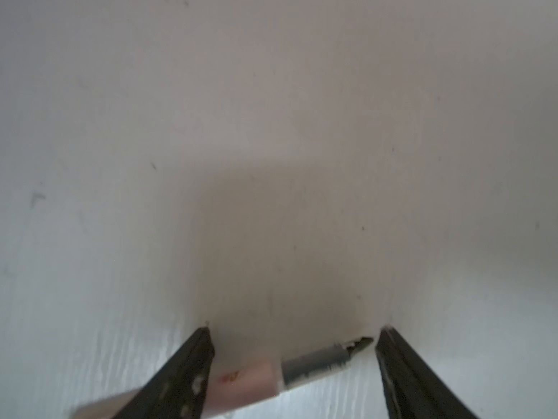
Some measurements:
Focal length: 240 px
How far from the camera would you say the point at [383, 301] is?
A) 2.4 cm
B) 22.2 cm
C) 5.1 cm
D) 10.6 cm
Answer: D
What distance separates the point at [278, 345] from the camera?
A) 3.8 cm
B) 10.4 cm
C) 17.4 cm
D) 6.3 cm
Answer: B
What's the distance to the point at [445, 251] from the camera position?
A) 32.0 cm
B) 18.5 cm
C) 55.4 cm
D) 10.7 cm
Answer: D
Range to the point at [549, 130]?
A) 10.8 cm
B) 5.9 cm
Answer: A
